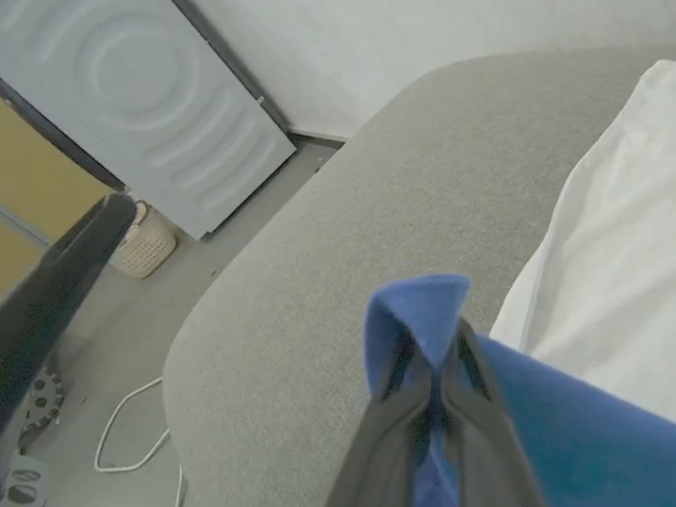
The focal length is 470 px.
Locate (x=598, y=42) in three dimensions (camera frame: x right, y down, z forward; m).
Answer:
(0.306, -0.254, 0.528)

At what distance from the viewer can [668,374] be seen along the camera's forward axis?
0.507 feet

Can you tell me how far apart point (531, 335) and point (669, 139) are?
0.478ft

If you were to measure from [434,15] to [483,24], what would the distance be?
9.5 cm

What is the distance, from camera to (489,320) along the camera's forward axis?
0.808 ft

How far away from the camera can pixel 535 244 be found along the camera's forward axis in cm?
26.4

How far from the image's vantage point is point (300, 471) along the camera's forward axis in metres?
0.265

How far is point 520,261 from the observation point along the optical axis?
262 millimetres

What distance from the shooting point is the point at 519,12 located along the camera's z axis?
59.0 centimetres

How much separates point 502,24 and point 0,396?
668 millimetres

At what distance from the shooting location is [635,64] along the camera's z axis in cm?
34.0

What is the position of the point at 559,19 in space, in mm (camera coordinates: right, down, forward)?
(265, -285, 548)

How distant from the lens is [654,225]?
8.14 inches

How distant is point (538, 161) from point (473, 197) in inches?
2.14

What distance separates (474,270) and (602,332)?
106mm

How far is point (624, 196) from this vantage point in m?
0.235

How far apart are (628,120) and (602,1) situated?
29.7 centimetres

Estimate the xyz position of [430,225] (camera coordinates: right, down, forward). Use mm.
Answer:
(71, -22, 356)
